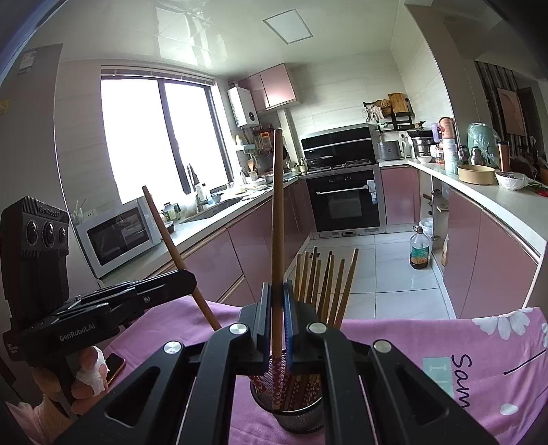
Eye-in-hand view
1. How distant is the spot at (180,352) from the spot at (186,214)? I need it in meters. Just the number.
1.56
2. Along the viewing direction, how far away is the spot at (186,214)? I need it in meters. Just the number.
1.48
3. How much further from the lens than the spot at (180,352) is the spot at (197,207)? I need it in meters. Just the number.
1.46
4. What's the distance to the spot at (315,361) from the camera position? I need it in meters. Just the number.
0.07
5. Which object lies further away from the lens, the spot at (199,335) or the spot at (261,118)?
spot at (261,118)
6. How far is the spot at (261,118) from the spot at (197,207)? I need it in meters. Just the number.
1.77
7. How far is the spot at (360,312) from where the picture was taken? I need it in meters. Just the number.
1.23
